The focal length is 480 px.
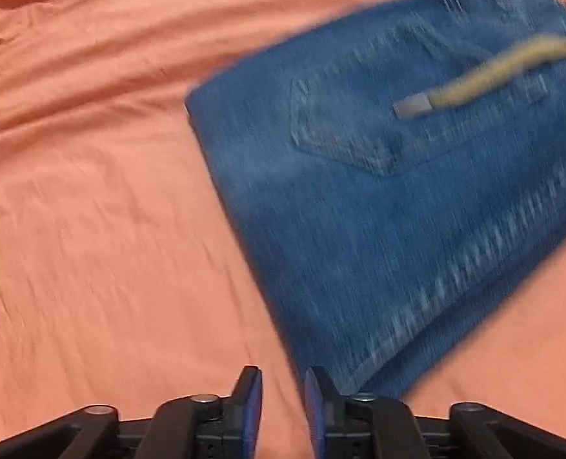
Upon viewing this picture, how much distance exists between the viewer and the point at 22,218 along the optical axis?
0.358m

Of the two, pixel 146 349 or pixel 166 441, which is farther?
pixel 146 349

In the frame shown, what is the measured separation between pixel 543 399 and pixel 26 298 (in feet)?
1.032

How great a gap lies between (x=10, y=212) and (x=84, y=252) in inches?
4.38

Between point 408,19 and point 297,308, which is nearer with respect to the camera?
point 297,308

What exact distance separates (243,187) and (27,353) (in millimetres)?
171

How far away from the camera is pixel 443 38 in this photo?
0.330 m

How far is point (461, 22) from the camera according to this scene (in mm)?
343

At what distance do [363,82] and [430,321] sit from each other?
0.182 meters

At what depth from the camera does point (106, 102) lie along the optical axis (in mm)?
432

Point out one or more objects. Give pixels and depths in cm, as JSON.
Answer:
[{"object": "tan drawstring", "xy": [487, 80], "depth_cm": 28.2}, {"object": "orange bedspread", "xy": [35, 142], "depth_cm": 42.1}]

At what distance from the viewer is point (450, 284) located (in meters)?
0.209

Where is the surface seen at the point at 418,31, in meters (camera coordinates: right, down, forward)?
(0.103, -0.153, 0.342)

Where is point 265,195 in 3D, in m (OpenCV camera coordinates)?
(-0.010, -0.020, 0.280)

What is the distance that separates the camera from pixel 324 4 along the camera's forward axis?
0.474 metres

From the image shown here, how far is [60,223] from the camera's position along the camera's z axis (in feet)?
1.121

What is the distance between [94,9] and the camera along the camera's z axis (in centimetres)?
64.3

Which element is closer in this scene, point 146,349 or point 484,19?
point 146,349
